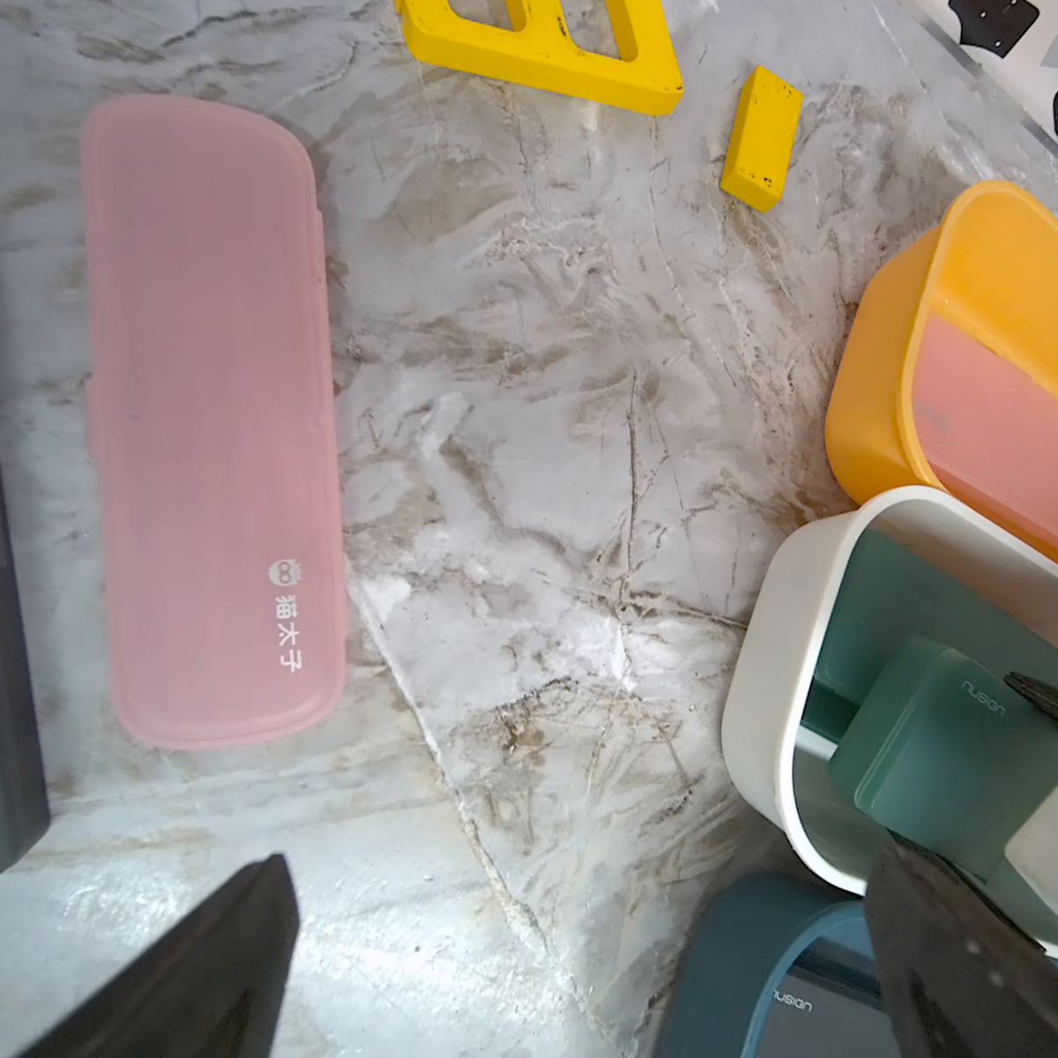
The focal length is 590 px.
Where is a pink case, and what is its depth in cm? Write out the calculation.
Location: (205, 251)
Edges: (190, 100), (233, 743)
Apparent span = √((233 - 190)² + (743 - 100)²) = 644 px
Physical span ≈ 21.6 cm
Depth = focal length × physical span / apparent span = 590 × 21.6 / 644 = 19.8 cm
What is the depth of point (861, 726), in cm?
24.0
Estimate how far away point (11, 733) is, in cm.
18.6
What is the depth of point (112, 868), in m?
0.209
